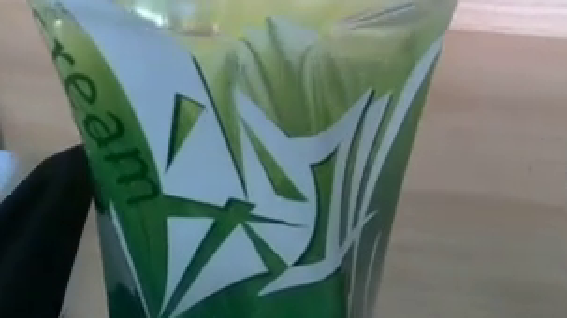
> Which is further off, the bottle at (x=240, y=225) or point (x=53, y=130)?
point (x=53, y=130)
